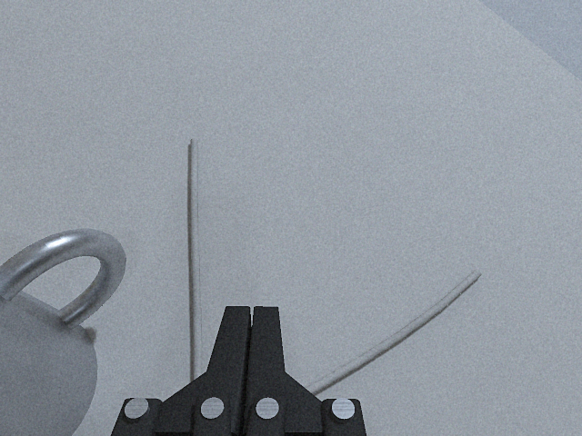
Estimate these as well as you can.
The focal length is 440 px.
the spot at pixel (367, 163) offset from the gripper tips along pointing direction - 0.143 meters
gripper lateral delta to the spot at pixel (386, 303) - right: 0.057 meters
the spot at pixel (367, 163) lateral displacement from the gripper axis - right: 0.053 meters
fingertips to the spot at pixel (556, 305) along approach axis - 0.075 meters
